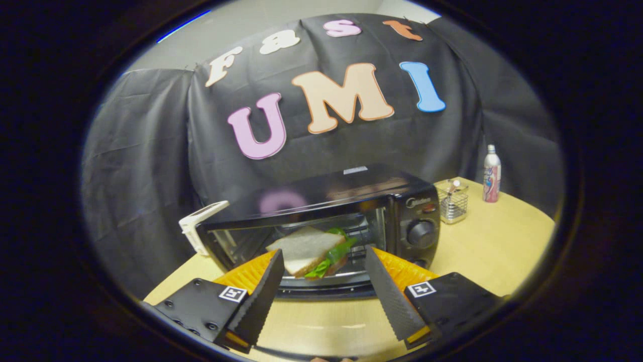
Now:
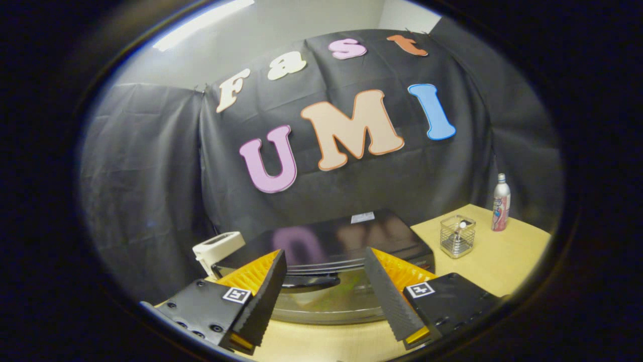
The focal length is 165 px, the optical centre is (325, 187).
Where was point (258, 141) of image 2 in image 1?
[247, 109]
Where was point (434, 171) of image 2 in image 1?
[423, 140]
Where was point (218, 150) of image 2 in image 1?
[206, 122]
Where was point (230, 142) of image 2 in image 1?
[218, 112]
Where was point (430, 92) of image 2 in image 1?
[421, 69]
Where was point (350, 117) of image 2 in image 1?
[341, 85]
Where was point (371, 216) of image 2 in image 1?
[364, 168]
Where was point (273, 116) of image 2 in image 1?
[263, 86]
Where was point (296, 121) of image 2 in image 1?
[286, 89]
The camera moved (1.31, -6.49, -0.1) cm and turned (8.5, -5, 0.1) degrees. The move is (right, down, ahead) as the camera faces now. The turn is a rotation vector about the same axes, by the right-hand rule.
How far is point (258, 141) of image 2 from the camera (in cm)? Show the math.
In image 1: (247, 109)
Lens distortion: too large to triangulate
Depth: about 69.3 cm
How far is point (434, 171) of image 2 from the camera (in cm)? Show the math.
In image 1: (423, 140)
Lens distortion: too large to triangulate
Depth: about 55.7 cm
